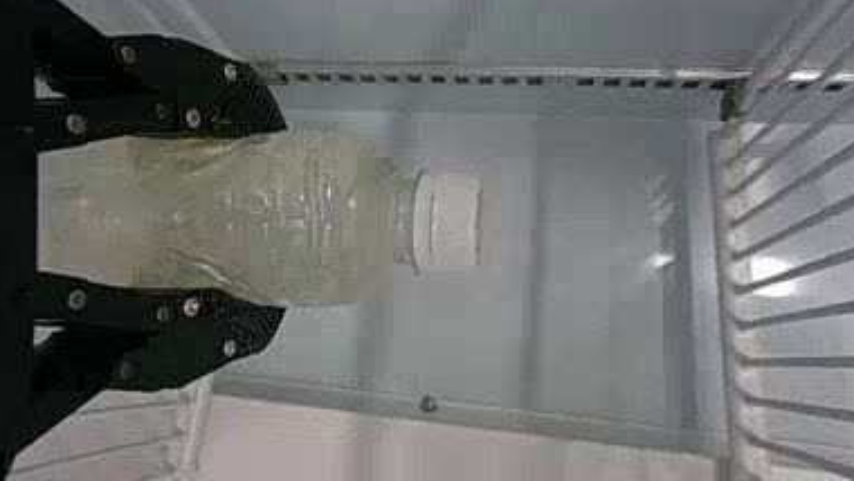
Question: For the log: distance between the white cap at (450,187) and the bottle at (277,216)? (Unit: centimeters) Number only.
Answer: 4.8

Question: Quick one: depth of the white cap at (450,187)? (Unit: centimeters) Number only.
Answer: 13.9

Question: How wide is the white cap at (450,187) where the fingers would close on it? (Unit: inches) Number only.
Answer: 0.7

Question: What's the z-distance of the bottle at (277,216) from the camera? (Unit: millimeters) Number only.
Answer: 133

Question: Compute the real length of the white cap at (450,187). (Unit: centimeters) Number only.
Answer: 2.8

